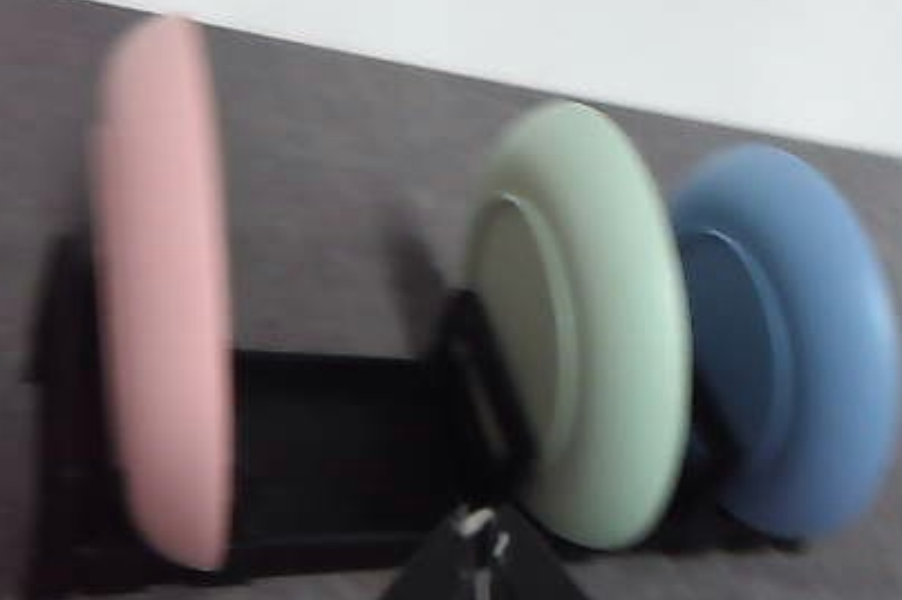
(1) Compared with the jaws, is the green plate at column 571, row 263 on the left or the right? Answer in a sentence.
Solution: Measured against the claw, the green plate at column 571, row 263 lies right.
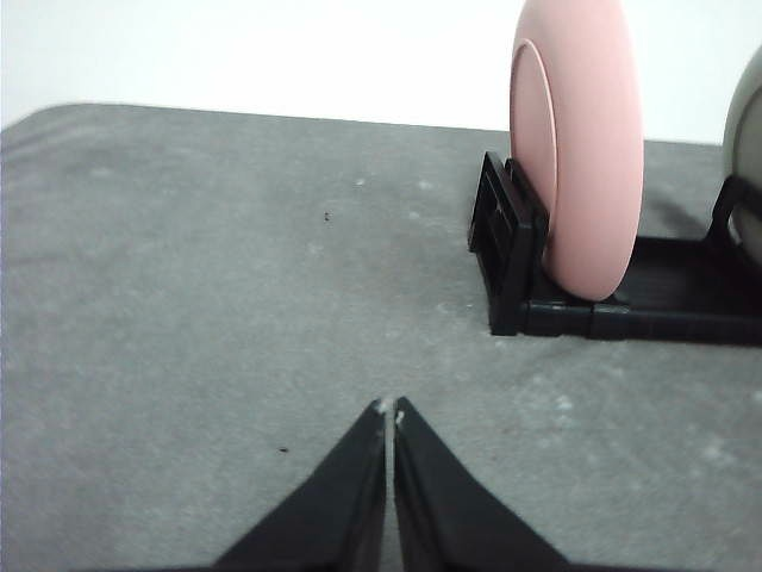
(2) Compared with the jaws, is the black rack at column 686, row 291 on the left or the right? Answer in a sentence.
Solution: Measured against the claw, the black rack at column 686, row 291 lies right.
